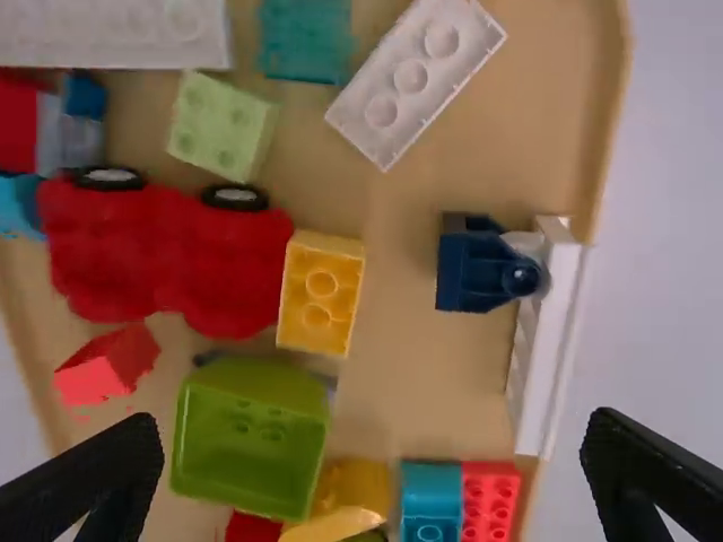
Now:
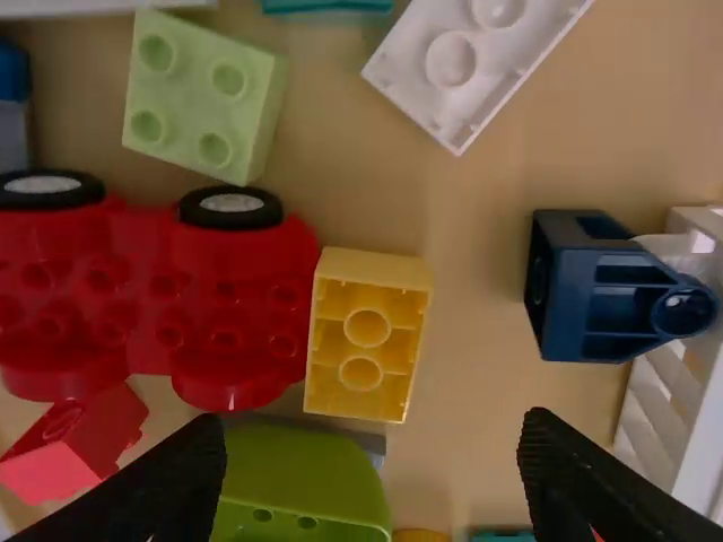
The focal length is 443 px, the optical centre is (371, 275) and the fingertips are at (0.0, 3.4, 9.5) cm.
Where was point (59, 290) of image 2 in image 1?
[111, 246]
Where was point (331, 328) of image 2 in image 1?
[298, 286]
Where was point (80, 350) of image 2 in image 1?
[124, 289]
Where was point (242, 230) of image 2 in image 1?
[240, 212]
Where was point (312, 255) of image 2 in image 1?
[286, 234]
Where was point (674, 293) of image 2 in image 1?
[517, 267]
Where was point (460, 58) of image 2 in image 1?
[387, 110]
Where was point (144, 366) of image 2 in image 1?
[166, 305]
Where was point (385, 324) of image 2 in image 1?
[333, 282]
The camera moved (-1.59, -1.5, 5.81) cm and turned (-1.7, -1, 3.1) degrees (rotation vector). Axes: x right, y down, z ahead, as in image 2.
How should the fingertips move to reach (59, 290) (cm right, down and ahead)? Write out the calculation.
In image 1: (111, 246)
Lens distortion: small
Without the rotation = (111, 246) rotated by (1.7, 1, -3.1) degrees = (119, 247)
Shift in x = 119 - 59 = 60 px
Pixels from centre = 119 - 371 = -252 px
Depth = (focal length * move right - pixels from centre * move ahead) / shift = (443 * (-1.59) - (-252) * 5.81) / 60 = (-704.37 - (-1464.12)) / 60 = 759.75 / 60 = 12.7 cm
Right of the camera = (x - centre x) * depth / focal length = (59 - 371) * 12.7 / 443 = -8.9 cm
Down from the camera = (y - centre y) * depth / focal length = (290 - 275) * 12.7 / 443 = 0.4 cm
Offset = (right, down, depth) - fingertips = (-8.9, 0.4, 12.7) - (0.0, 3.4, 9.5) = (-8.9, -3.0, 3.2) cm
Between the fingers? no
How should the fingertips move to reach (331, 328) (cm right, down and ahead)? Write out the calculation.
In image 1: (298, 286)
Lens distortion: small
Without the rotation = (298, 286) rotated by (1.7, 1, -3.1) degrees = (306, 277)
Shift in y = 277 - 328 = -51 px
Pixels from centre = 277 - 275 = 2 px
Depth = (focal length * move down - pixels from centre * move ahead) / shift = (443 * (-1.5) - 2 * 5.81) / (-51) = (-664.5 - 11.62) / (-51) = -676.12 / (-51) = 13.3 cm
Right of the camera = (x - centre x) * depth / focal length = (331 - 371) * 13.3 / 443 = -1.2 cm
Down from the camera = (y - centre y) * depth / focal length = (328 - 275) * 13.3 / 443 = 1.6 cm
Offset = (right, down, depth) - fingertips = (-1.2, 1.6, 13.3) - (0.0, 3.4, 9.5) = (-1.2, -1.8, 3.8) cm
Between the fingers? no
